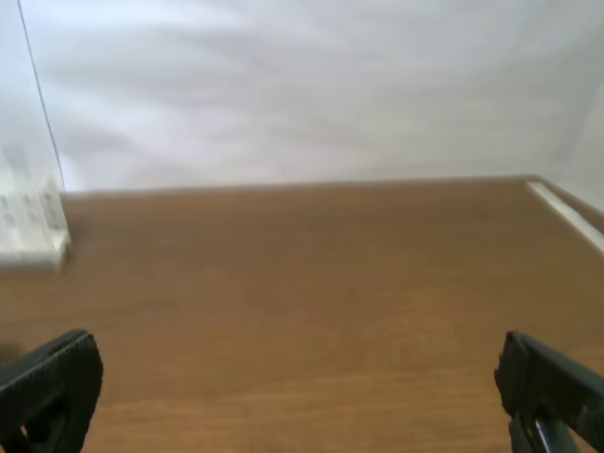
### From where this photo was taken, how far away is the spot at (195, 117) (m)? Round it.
0.57

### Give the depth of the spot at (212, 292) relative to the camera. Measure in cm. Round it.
41

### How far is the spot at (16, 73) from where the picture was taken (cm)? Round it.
51

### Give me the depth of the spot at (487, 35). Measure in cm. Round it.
59

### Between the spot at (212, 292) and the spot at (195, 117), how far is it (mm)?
279

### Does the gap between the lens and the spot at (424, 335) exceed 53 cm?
No

